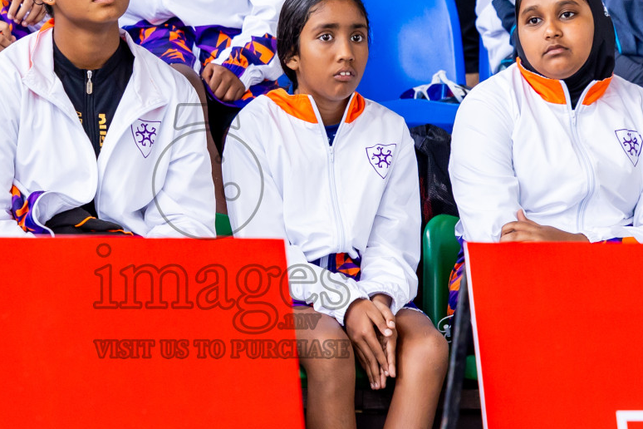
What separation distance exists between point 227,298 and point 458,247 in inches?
85.9

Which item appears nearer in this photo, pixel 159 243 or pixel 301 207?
pixel 159 243

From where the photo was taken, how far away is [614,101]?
5.64 meters

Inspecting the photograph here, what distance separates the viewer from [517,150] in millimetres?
5410

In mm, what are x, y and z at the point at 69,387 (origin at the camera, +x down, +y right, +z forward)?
(247, -362, 3202)

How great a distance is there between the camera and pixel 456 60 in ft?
22.6

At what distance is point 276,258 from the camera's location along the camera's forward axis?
3.51m

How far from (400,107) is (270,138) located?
1429 mm

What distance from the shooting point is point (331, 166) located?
532 centimetres

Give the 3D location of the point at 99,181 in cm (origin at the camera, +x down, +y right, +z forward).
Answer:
(-7, -50, 501)

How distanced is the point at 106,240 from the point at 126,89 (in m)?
1.84

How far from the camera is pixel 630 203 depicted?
551 cm

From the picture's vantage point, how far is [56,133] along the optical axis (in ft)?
16.6

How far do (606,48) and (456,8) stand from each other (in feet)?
4.78

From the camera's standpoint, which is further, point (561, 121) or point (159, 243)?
point (561, 121)

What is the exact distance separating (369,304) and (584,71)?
1.23 metres

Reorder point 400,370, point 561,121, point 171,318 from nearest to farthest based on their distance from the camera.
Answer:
point 171,318
point 400,370
point 561,121

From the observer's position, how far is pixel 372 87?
694 cm

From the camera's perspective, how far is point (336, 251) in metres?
5.16

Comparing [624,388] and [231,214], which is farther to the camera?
[231,214]

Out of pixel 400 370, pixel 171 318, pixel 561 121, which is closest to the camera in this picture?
pixel 171 318

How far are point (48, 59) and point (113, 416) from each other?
6.74 ft

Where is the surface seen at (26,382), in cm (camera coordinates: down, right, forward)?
(24, -42, 318)
